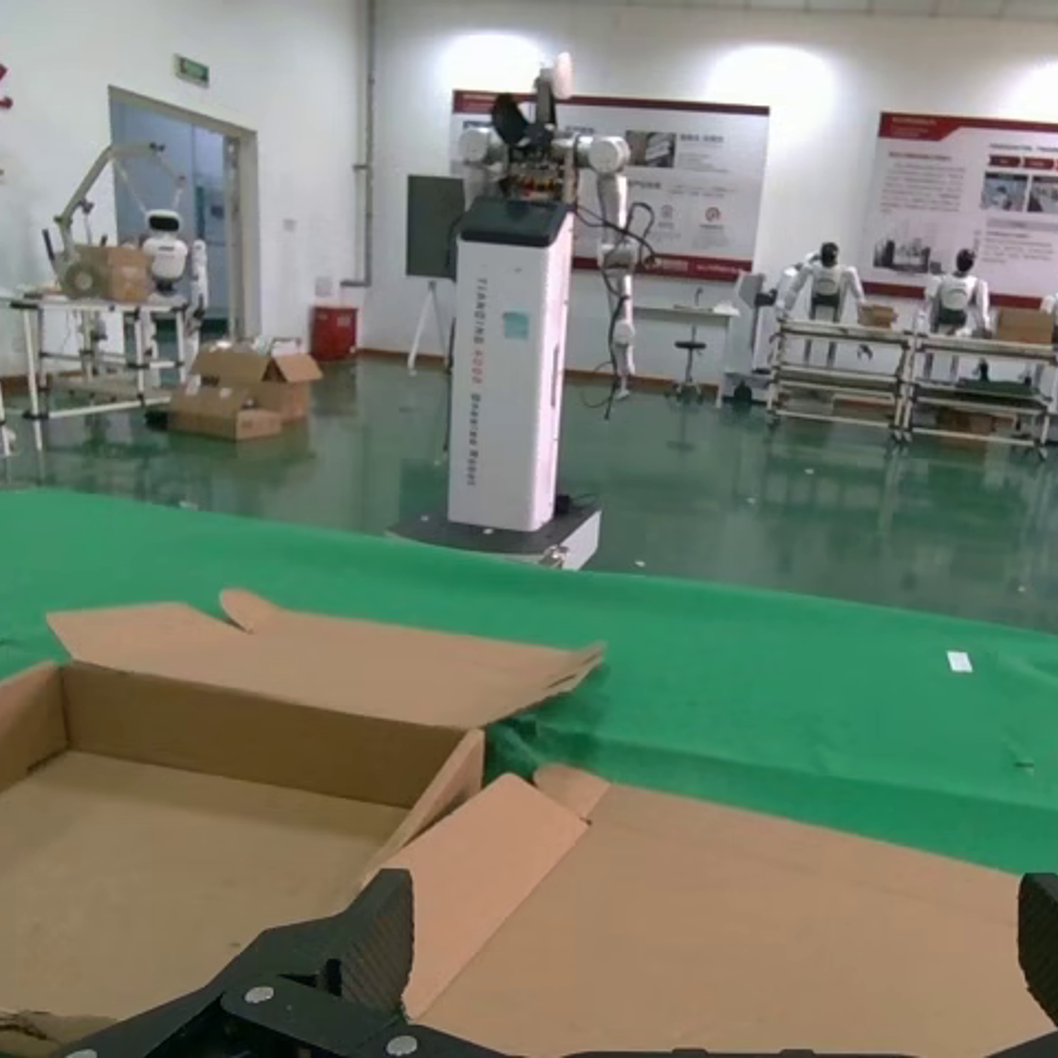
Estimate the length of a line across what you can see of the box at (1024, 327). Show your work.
True span ~ 35.1 cm
Edges: (995, 327), (1052, 327)
Span in pixels = 1052 - 995 = 57 px
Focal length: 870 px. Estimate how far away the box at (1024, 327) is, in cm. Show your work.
Depth = focal length * true span / span in pixels = 870 * 35.1 / 57 = 535.7 cm
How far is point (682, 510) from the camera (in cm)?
394.2
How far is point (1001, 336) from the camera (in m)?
5.60
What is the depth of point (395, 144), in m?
6.59
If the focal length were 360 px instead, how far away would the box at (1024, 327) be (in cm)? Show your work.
Depth = focal length * true span / span in pixels = 360 * 35.1 / 57 = 221.7 cm
